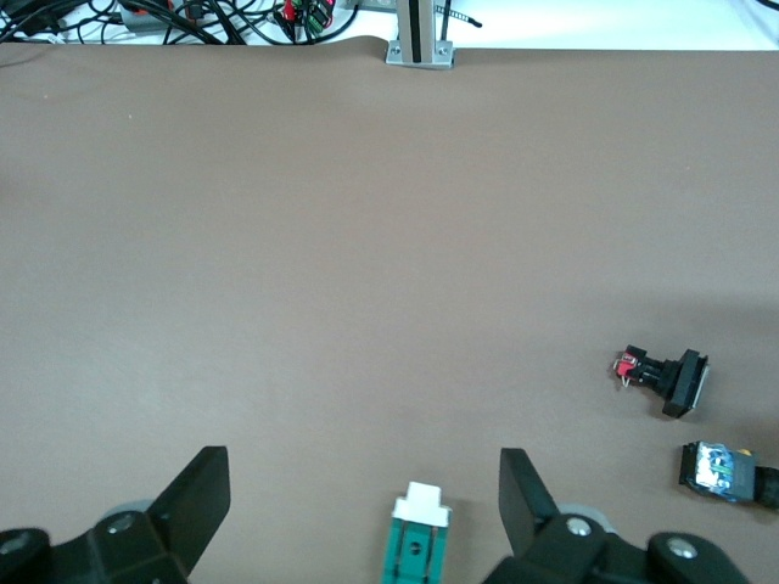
According to the camera on the gripper, do we move up or down to point at the switch seen at 416,535?
down
In this wrist-cam shot, is the switch seen at 416,535 on the left or the right side of the fingers?
right
How far forward, along the gripper's axis, is the switch seen at 416,535 from the tips of the jaws in centimeters?
15.9
